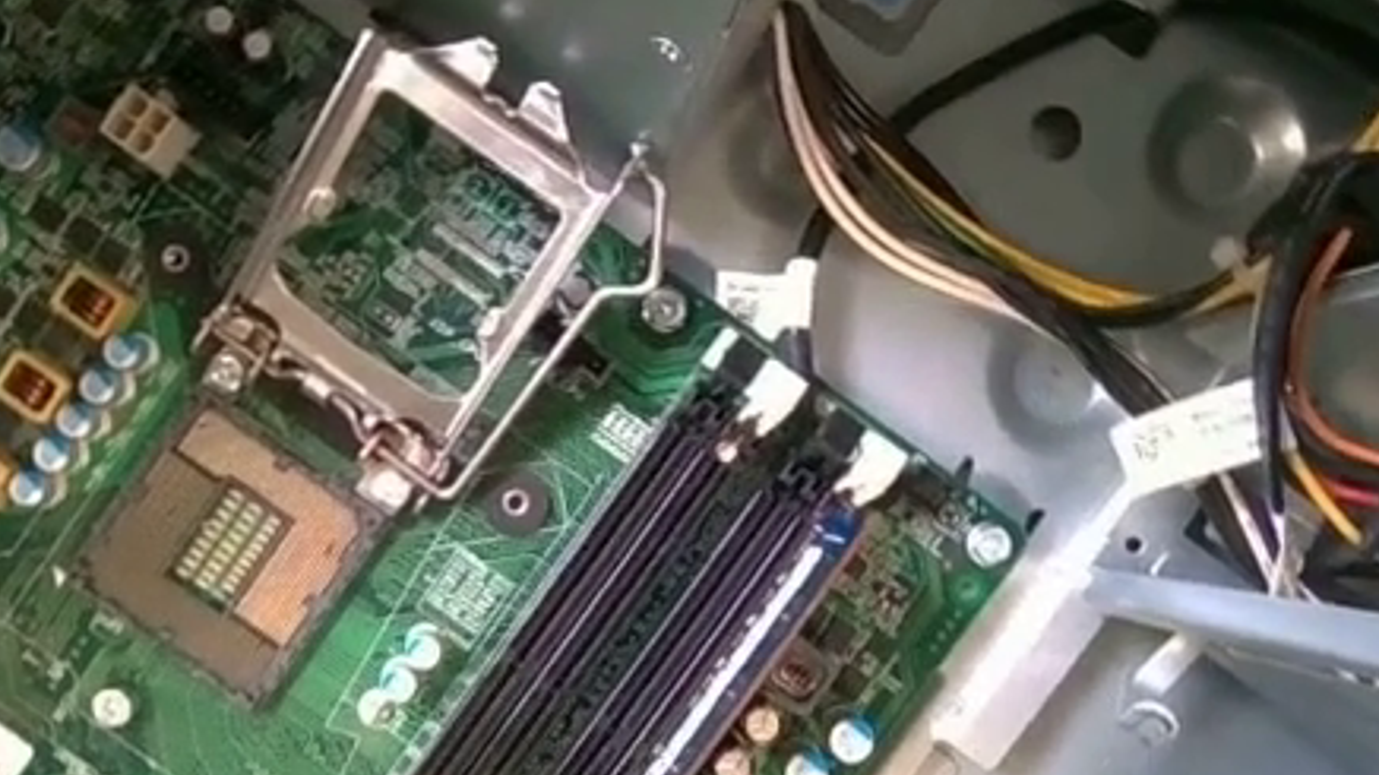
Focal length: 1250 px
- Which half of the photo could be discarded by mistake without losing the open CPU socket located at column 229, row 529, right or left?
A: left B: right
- B
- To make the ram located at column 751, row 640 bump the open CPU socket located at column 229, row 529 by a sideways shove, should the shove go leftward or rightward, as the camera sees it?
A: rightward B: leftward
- B
